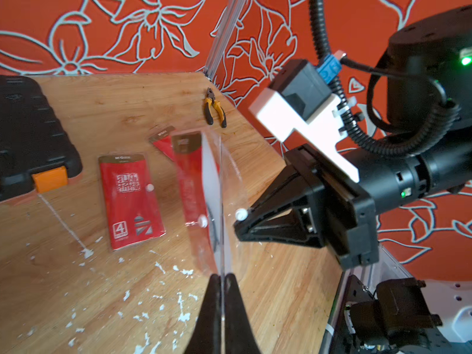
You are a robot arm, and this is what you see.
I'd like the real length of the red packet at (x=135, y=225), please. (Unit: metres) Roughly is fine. 0.16 m.
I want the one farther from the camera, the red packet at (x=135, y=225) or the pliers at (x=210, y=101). The pliers.
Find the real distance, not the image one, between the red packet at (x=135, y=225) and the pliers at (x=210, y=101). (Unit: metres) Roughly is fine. 0.42 m.
